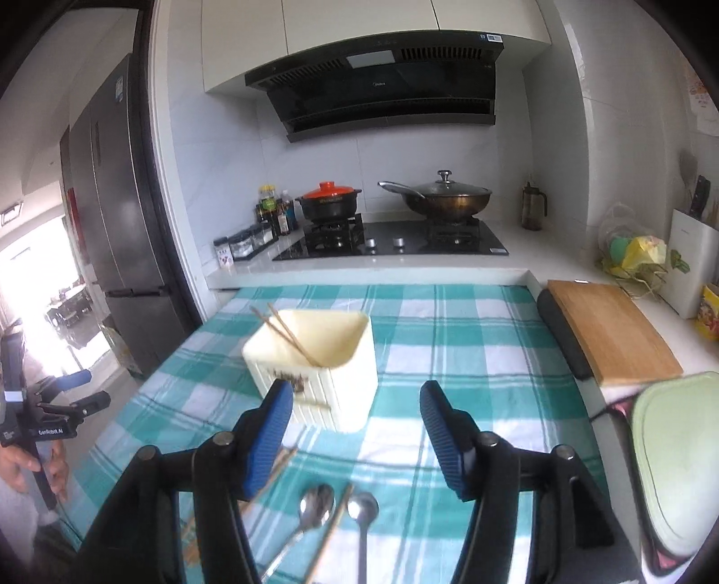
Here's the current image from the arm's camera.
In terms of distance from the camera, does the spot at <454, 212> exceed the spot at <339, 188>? No.
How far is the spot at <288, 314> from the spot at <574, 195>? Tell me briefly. Best guess: 0.899 m.
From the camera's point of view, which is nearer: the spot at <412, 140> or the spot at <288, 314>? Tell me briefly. The nearer one is the spot at <288, 314>.
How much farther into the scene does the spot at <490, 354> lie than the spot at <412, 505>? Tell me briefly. Something like 0.200 m.
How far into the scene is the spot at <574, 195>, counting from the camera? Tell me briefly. It's 0.611 m away.
